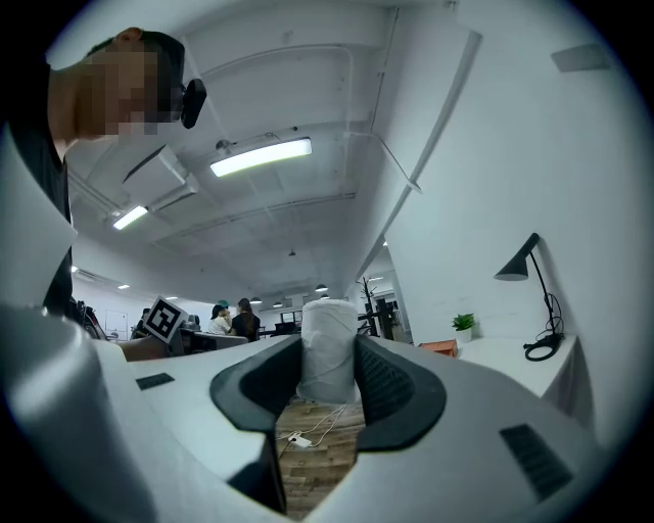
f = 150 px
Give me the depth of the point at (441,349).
0.70 meters
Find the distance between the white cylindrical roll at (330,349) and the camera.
0.10 meters
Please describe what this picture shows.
A fisheye view from a gripper shows a white cylindrical object between its dark jaws in a white-walled office, with a person at the upper left, people seated in the background, and a table holding a lamp and a small plant at the right.
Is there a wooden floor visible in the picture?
Yes, there is.
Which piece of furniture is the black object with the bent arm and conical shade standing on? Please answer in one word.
Table
